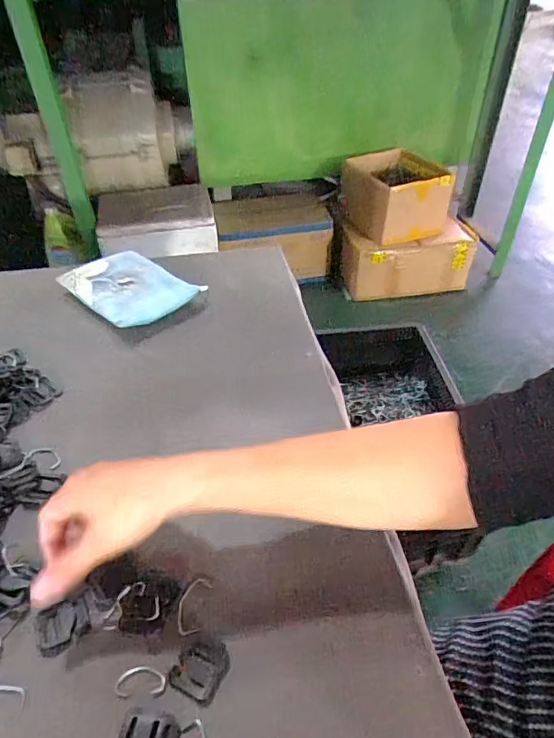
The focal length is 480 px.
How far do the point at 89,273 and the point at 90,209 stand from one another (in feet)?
4.06

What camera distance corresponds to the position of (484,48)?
55.85 inches

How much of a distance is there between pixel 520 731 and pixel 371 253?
1.33 meters

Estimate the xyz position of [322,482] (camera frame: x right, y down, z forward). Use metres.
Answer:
(0.031, 0.078, 0.331)

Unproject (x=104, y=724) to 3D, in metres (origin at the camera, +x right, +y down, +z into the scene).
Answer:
(-0.106, 0.220, 0.297)

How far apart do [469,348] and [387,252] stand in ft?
1.33

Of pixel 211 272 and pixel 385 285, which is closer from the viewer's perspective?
pixel 211 272

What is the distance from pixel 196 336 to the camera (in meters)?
0.59

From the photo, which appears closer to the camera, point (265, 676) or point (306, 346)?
point (265, 676)

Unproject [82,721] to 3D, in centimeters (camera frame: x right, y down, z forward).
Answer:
(-12.1, 21.9, 29.9)

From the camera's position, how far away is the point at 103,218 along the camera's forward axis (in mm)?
1845

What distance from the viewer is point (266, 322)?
618mm

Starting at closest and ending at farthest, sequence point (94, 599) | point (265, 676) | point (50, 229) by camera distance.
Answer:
point (265, 676)
point (94, 599)
point (50, 229)

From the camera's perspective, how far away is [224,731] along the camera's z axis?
11.52 inches

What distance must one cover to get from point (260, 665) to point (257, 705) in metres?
0.02

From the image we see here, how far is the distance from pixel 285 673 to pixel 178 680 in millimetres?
70

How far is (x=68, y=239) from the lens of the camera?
5.774 ft

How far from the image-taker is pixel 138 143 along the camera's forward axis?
1.62m

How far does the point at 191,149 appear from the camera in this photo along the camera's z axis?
1.85 metres

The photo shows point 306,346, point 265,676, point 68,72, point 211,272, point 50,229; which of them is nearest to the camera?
point 265,676

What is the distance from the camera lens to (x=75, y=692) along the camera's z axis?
0.31 m

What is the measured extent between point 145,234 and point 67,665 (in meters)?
1.41

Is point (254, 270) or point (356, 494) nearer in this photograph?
point (356, 494)
